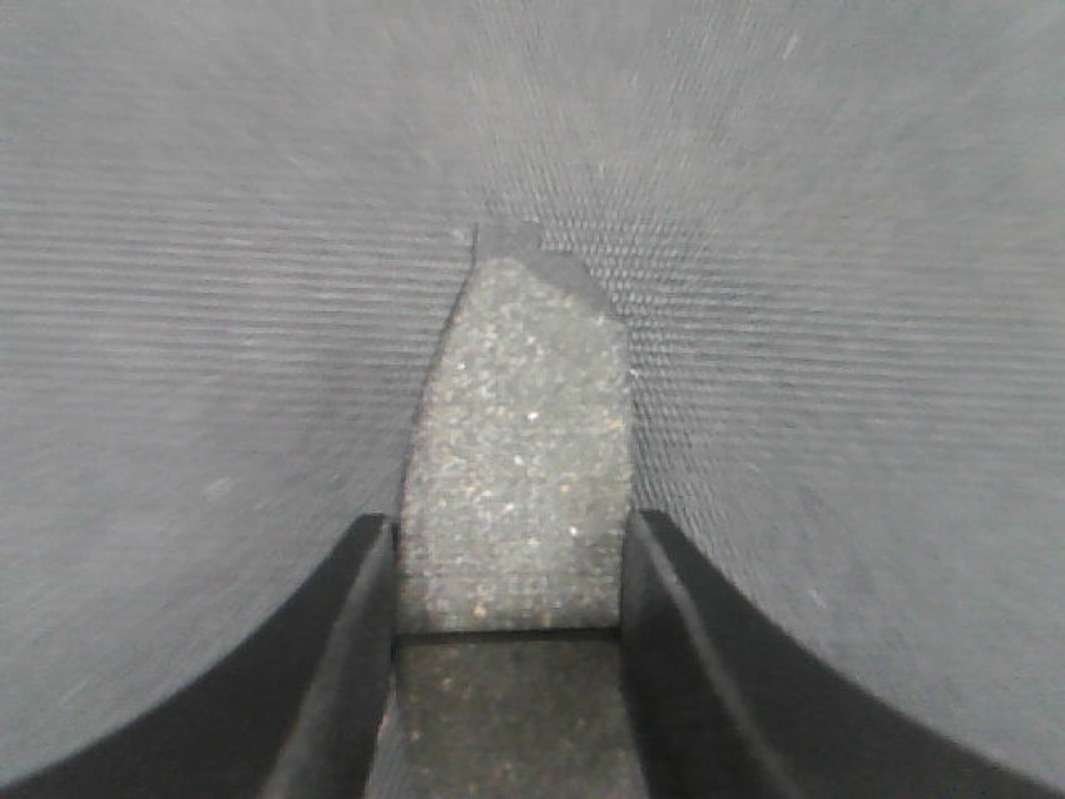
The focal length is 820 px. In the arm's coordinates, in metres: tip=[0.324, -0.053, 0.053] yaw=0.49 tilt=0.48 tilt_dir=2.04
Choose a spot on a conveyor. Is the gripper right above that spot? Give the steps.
Conveyor: at (202, 333)
Where the gripper would land: (515, 568)
Gap right in the picture ≈ -0.062 m
Gap up in the picture ≈ 0.040 m
Picture right, in the arm's axes = (cos(yaw), sin(yaw)) = (cos(0.49), sin(0.49)) = (0.882, 0.471)
Picture up, in the arm's axes = (-sin(yaw), cos(yaw)) = (-0.471, 0.882)
Move = gap right * picture right + gap up * picture up = -0.062 * (0.882, 0.471) + 0.040 * (-0.471, 0.882) = (-0.074, 0.006) m
New position = tip + move = (0.324, -0.053) + (-0.074, 0.006) = (0.250, -0.047) m
Distance to move = sqrt((-0.074)^2 + 0.006^2) = 0.074 m
Lined up (within 0.02 m)? 0.074 >= 0.02, so no
